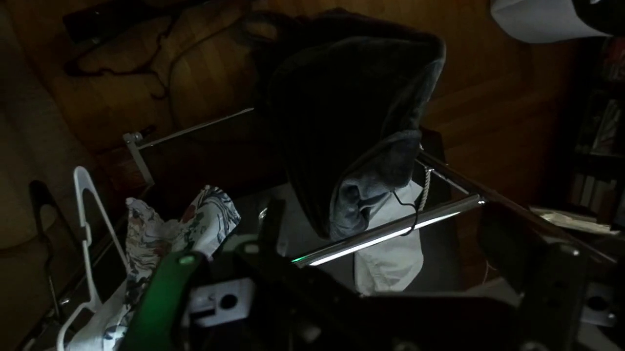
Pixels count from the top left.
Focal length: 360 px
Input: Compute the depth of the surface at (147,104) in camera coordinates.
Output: About 121.1 centimeters from the camera.
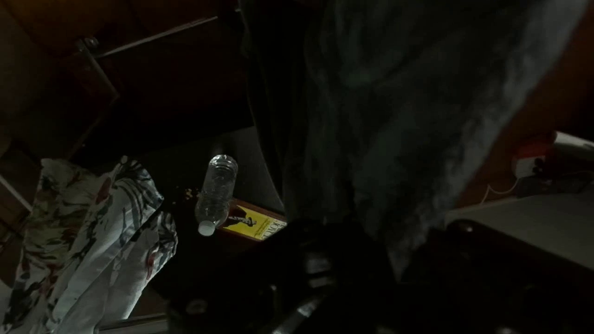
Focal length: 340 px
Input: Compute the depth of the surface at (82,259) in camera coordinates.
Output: About 47.8 centimeters from the camera.
